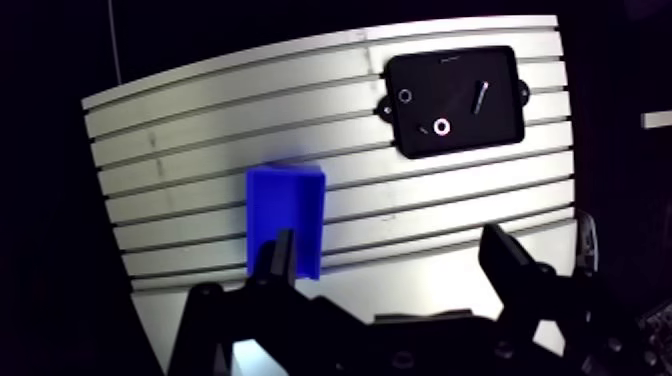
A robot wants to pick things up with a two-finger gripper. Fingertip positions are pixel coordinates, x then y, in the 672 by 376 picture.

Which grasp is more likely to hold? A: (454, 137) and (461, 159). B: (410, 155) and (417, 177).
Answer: A

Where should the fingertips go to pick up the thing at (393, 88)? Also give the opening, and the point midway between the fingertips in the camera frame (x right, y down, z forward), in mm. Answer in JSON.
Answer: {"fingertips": [[453, 35], [454, 76]], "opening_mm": 63, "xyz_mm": [195, -201, 516]}

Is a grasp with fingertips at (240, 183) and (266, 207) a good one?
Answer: Yes

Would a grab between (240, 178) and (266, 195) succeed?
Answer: Yes

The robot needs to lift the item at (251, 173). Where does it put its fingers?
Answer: [[241, 181], [266, 200]]

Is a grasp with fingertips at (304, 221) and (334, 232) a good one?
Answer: Yes

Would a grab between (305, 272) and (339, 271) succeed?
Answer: No

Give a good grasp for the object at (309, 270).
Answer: [[302, 231], [337, 232]]

